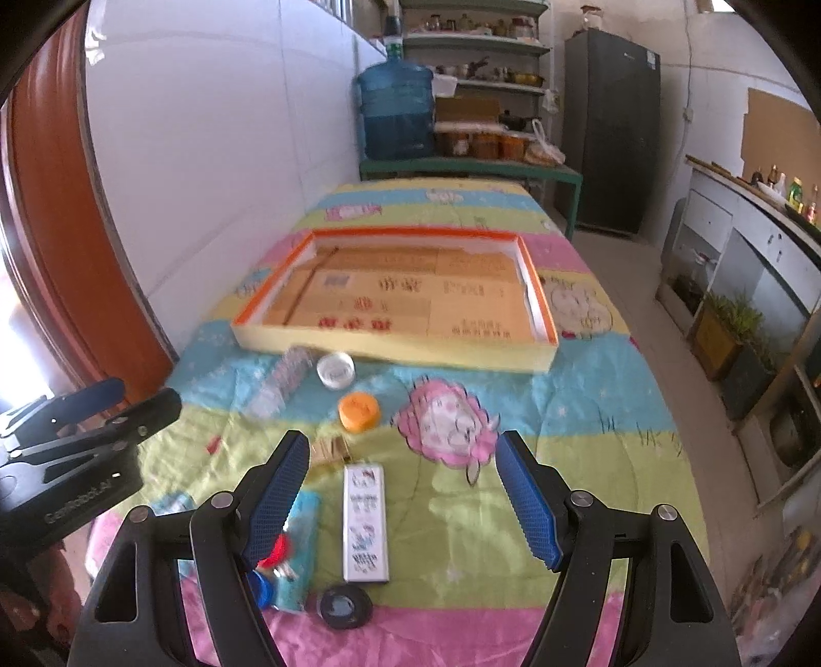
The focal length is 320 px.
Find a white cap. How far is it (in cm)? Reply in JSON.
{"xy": [336, 370], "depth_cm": 26.0}
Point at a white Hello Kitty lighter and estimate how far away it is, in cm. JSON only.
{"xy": [366, 523], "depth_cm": 16.7}
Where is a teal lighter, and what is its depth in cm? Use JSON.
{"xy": [303, 544], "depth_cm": 15.6}
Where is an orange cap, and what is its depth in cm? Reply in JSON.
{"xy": [358, 410], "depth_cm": 22.6}
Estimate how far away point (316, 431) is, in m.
0.227
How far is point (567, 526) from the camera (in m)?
0.063
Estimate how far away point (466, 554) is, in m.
0.156
